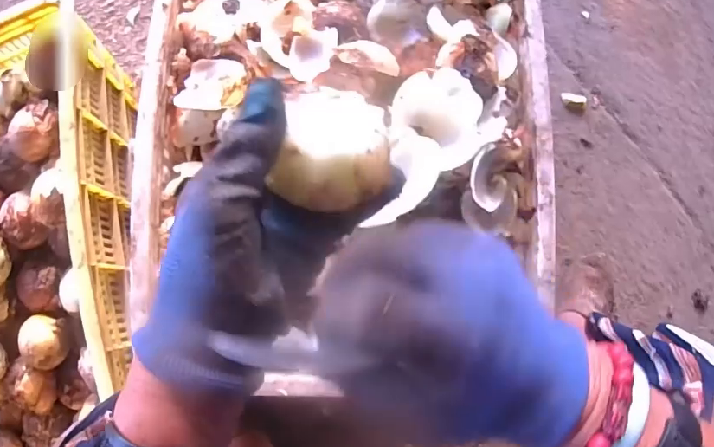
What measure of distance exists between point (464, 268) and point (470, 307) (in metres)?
0.018

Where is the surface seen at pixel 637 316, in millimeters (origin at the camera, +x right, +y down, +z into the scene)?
(437, 127, 744)

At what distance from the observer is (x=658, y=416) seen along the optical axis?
0.225 meters

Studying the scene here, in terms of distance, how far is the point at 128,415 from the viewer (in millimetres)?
222

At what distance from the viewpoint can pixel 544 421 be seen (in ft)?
0.703

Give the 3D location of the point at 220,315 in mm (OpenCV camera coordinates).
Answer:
(-58, 38, 221)

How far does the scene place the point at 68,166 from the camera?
43.8 cm

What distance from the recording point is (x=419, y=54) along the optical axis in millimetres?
480

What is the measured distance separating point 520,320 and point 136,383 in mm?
175

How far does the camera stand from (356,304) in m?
0.188

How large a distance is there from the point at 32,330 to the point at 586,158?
0.776 m

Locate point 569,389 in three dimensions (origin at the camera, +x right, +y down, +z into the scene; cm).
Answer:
(9.5, 7.0, 21.5)

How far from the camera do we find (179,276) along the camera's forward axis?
0.730 feet

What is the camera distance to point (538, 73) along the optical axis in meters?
0.462

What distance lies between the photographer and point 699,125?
2.617 feet
